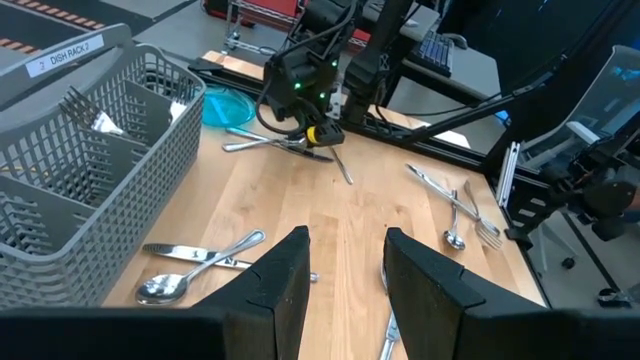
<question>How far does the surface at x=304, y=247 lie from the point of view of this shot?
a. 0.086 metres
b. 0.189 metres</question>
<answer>a.</answer>
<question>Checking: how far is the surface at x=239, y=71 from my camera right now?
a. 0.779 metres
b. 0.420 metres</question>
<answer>a.</answer>
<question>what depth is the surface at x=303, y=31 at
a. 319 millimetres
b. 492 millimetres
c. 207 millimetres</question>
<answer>b.</answer>
